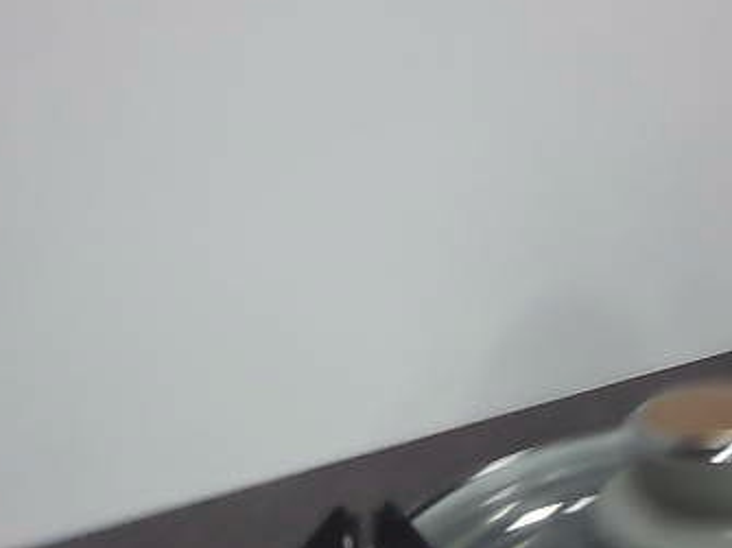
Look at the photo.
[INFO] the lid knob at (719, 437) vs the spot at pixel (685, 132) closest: lid knob at (719, 437)
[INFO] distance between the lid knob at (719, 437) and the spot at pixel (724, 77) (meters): 0.631
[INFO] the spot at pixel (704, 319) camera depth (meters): 0.854
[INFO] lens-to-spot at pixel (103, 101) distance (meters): 0.724
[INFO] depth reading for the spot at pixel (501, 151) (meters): 0.791
